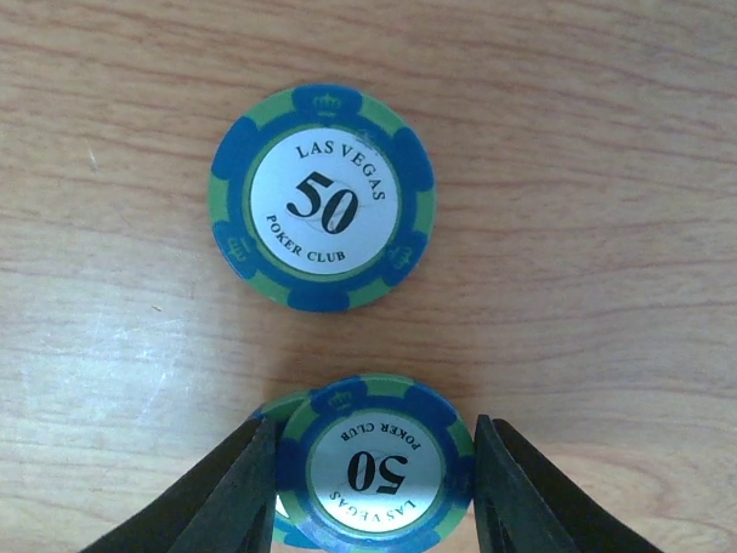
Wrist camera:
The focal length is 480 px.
**For this image, determine the depth of the surface at (226, 136).
A) 7.9 cm
B) 5.4 cm**
A)

**How far are the surface at (226, 136) and the surface at (370, 546) from each other?
A) 5.5 cm
B) 8.1 cm
C) 11.8 cm**
B)

**How far back from the lens is the surface at (466, 437)?
A) 31.5 cm
B) 20.9 cm
C) 13.8 cm
D) 9.2 cm**
D)

**How long would a straight line from the surface at (466, 437) to the surface at (241, 60) be?
A) 7.9 cm
B) 33.3 cm
C) 3.9 cm
D) 16.2 cm**
A)

**depth from camera for the surface at (370, 546)
A) 13.4 cm
B) 9.2 cm
C) 19.5 cm
D) 28.3 cm**
B)

**Please report the distance between the lens and the surface at (174, 73).
A) 7.8 cm
B) 13.1 cm**
A)

**how far apart the surface at (211, 91) and the surface at (157, 103)**
0.9 cm.

**please estimate depth for the surface at (157, 103)
A) 15.5 cm
B) 30.4 cm
C) 8.0 cm**
C)

